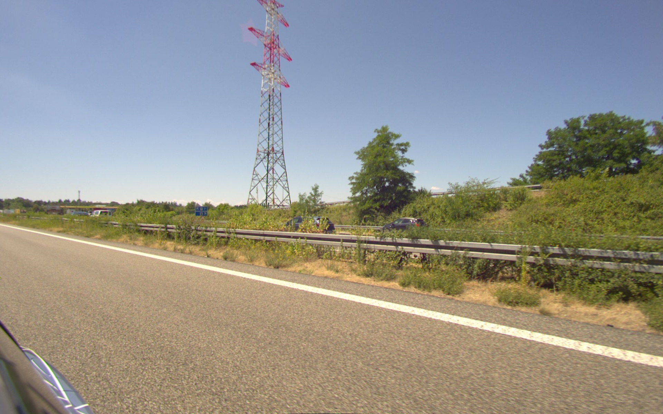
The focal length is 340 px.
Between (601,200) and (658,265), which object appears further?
(601,200)

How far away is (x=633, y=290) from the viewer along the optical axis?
212 inches

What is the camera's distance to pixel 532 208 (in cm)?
3039

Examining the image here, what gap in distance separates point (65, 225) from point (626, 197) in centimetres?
4528

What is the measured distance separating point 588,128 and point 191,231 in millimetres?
42915

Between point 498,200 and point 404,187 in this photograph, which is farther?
point 404,187

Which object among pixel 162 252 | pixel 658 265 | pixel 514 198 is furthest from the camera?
pixel 514 198

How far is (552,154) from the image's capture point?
4004 centimetres

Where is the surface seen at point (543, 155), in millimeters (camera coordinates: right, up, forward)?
(26000, 5920, 41193)

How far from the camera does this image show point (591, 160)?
124 ft

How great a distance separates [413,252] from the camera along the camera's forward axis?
25.8 ft

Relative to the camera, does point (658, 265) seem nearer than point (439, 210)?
Yes

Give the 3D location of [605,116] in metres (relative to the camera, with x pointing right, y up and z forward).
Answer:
(30.52, 9.51, 37.73)

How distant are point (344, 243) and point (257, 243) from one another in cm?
400

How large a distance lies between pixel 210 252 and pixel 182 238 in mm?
4196

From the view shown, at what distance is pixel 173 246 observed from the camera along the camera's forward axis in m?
15.6

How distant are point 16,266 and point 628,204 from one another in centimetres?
3480

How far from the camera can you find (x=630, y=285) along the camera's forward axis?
544 cm

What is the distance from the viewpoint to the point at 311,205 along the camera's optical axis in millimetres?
52005

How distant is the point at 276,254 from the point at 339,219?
117 feet

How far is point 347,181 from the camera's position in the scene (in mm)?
43083

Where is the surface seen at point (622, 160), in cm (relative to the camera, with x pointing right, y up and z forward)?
(3072, 453, 3569)

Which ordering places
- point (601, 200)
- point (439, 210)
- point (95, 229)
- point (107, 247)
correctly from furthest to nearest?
point (439, 210) > point (601, 200) > point (95, 229) > point (107, 247)
